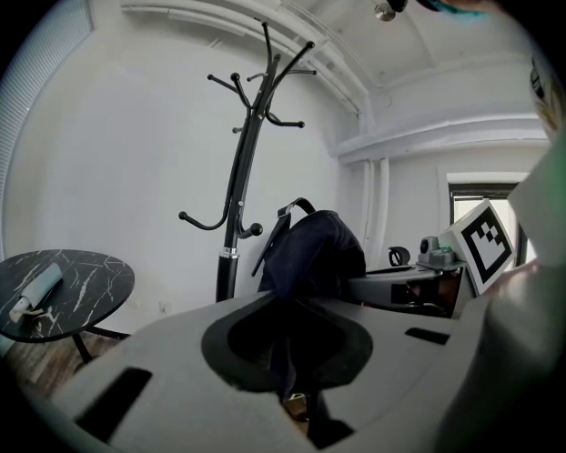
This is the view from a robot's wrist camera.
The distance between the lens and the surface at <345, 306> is 7.7 cm.
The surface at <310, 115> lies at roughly 125.6 cm from the camera.
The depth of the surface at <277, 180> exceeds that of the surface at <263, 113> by 79.0 cm.
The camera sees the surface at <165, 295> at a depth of 70.3 cm.
